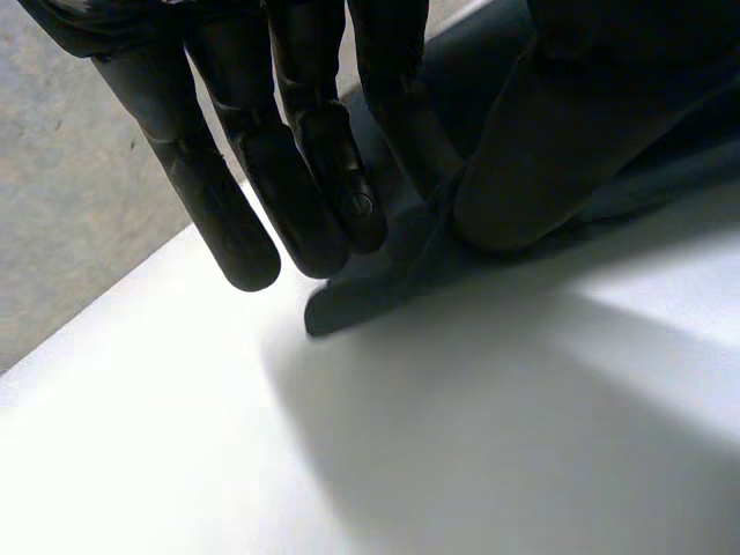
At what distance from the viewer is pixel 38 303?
0.47 metres

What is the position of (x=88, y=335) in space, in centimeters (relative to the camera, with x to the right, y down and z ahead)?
(-26.5, 5.1, 42.2)

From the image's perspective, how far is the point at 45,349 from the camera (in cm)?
45.1

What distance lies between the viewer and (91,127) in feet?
1.49

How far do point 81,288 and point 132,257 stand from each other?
0.200 ft

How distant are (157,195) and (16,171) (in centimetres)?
12.5

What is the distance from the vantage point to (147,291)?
0.43 m

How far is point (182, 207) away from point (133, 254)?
0.07m

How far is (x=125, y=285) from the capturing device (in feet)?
1.54

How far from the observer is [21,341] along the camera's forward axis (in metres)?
0.47

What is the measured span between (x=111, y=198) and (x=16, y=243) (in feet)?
0.32

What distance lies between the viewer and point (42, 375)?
40.7 cm

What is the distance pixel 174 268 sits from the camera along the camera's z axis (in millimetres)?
440

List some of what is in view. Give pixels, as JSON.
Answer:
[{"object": "cloth", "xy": [370, 288]}]

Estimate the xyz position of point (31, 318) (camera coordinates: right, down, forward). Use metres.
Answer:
(-0.357, 0.039, 0.474)
